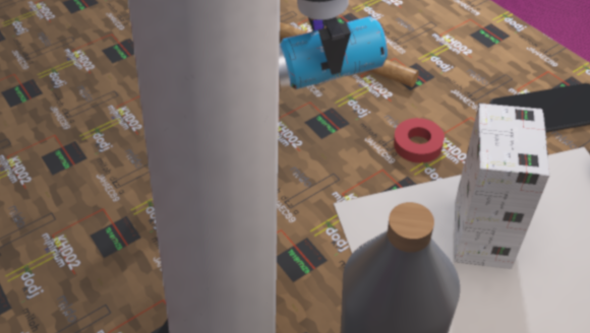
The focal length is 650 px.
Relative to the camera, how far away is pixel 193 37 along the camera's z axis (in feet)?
1.060

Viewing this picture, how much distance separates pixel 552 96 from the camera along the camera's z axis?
3.080 ft

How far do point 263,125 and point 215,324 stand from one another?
15.2 centimetres

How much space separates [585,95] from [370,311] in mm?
634

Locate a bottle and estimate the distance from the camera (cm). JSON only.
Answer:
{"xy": [395, 317], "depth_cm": 45.6}

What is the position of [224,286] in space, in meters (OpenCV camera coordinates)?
(-0.046, 0.078, 0.423)

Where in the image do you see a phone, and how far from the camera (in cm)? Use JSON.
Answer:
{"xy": [563, 106], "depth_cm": 92.6}

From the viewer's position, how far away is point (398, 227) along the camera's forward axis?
426 mm

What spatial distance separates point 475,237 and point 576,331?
0.483 ft

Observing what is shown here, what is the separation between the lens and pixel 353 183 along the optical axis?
85.6cm

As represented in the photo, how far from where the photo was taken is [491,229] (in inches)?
27.94

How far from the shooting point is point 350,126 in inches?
36.42

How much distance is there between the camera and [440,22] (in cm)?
107.5

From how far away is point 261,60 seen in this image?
0.347m

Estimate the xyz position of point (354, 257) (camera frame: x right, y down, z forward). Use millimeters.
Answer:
(45, 68, 490)

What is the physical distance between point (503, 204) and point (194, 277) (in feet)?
1.247
